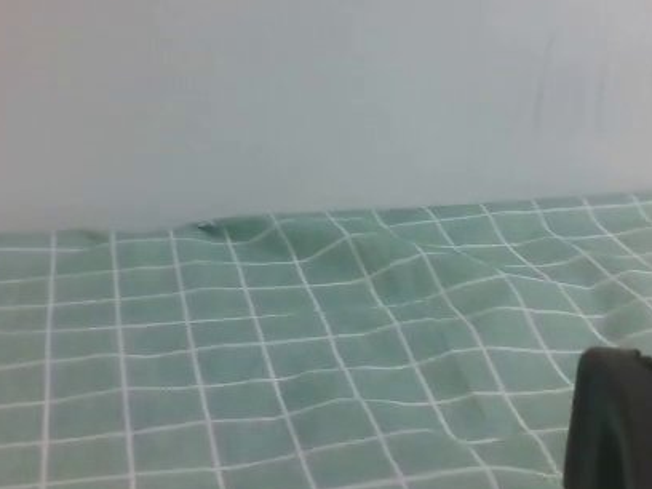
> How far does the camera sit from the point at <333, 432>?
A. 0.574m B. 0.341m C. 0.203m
A.
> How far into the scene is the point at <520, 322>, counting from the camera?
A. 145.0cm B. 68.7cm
B.
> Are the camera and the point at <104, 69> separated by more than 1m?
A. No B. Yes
A.
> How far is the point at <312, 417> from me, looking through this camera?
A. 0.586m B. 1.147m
A.
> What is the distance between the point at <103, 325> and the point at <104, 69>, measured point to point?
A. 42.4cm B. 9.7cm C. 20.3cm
C.
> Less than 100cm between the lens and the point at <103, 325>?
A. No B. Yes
B.
